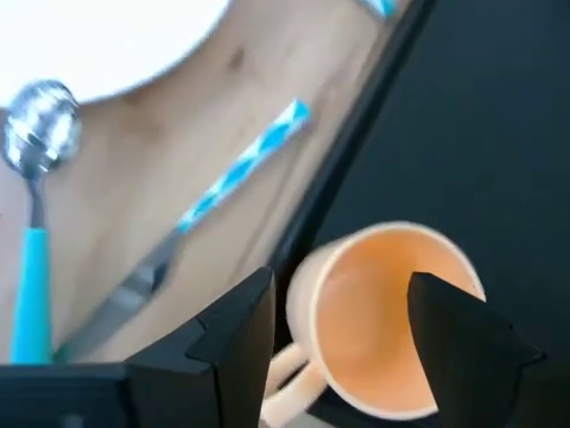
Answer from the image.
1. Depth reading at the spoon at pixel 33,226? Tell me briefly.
0.231 metres, roughly.
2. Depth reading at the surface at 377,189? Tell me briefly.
0.278 metres, roughly.
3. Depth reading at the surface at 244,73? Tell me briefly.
0.276 metres, roughly.
